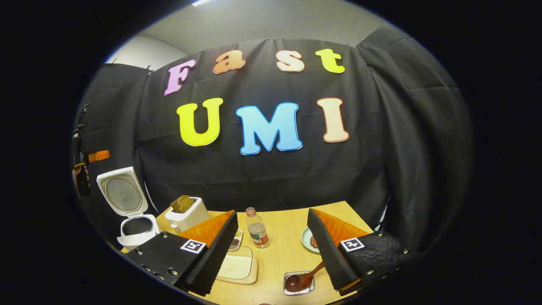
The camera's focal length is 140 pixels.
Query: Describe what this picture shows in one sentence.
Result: A fisheye view shows a gripper over a wooden table with a bottle, a white toaster and other kitchen items, in front of a black curtain with colorful letters spelling "Fast UMI".
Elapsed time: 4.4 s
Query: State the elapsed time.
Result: 4.4 s
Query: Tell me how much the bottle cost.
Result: I can't tell what the bottle cost from a photo.
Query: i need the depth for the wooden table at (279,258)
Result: around 0.352 m
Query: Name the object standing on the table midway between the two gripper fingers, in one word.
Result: Bottle
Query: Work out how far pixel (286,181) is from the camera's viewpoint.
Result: around 0.755 m
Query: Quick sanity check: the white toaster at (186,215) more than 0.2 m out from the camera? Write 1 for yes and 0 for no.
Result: 1
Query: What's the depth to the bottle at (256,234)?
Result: around 0.388 m
